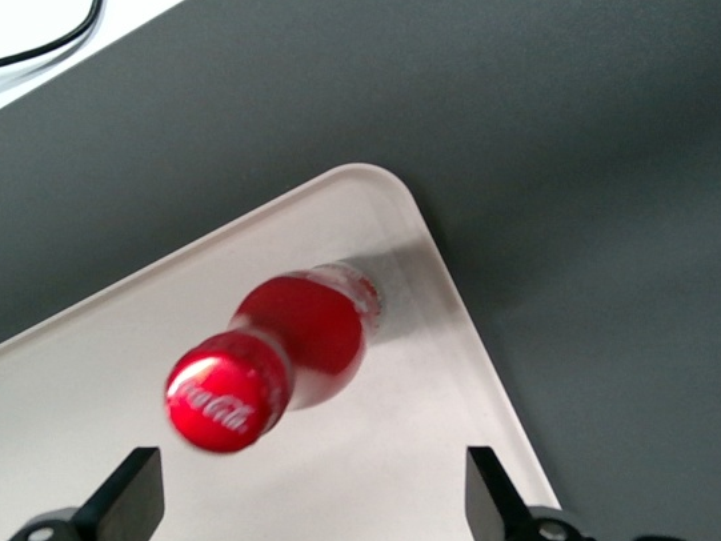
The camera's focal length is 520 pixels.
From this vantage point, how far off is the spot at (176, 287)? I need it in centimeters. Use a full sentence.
Looking through the camera, the spot at (176, 287) is about 30.4 centimeters away.

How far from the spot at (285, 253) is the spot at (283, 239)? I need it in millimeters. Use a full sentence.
distance from the spot at (283, 239) to the spot at (285, 253) is roughly 9 millimeters

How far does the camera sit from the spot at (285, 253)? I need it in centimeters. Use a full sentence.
The z-distance from the camera to the spot at (285, 253) is 29.7 centimeters.

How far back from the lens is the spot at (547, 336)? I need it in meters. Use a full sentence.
From the lens, the spot at (547, 336) is about 0.287 meters away.

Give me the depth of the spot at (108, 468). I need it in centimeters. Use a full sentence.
From where the picture was taken, the spot at (108, 468) is about 31.5 centimeters away.

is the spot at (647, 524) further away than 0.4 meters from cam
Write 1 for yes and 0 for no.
0

